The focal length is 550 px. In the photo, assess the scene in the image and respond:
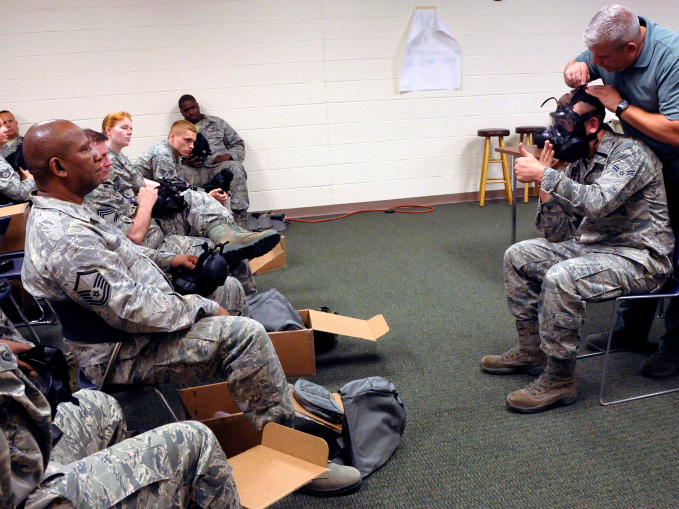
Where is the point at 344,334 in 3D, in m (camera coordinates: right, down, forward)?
(0.03, 0.37, 2.52)

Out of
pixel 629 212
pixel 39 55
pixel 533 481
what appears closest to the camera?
pixel 533 481

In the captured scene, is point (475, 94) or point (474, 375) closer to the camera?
point (474, 375)

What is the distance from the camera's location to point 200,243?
298 centimetres

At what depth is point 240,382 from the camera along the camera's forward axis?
179cm

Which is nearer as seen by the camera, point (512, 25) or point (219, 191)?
point (219, 191)

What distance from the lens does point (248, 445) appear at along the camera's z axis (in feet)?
6.30

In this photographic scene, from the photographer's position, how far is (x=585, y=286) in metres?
2.07

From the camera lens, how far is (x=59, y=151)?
5.42 feet

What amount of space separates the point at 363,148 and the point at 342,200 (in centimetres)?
60

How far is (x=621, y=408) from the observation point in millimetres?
2138

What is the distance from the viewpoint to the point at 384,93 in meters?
5.68

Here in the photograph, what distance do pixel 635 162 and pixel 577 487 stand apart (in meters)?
1.20

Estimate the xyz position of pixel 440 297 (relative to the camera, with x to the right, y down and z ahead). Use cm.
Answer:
(62, 27, 337)

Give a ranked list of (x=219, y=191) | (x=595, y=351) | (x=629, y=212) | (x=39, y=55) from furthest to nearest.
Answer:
(x=39, y=55) > (x=219, y=191) > (x=595, y=351) > (x=629, y=212)

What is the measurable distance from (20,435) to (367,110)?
17.0 ft

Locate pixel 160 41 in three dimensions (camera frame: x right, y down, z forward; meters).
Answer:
(-1.68, -2.01, 5.21)

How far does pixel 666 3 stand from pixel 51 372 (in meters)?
6.79

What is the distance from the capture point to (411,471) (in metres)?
1.88

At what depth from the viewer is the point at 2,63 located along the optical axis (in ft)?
16.6

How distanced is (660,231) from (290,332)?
1.54 metres

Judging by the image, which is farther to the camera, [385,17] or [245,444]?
[385,17]

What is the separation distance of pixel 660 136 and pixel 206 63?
4299mm
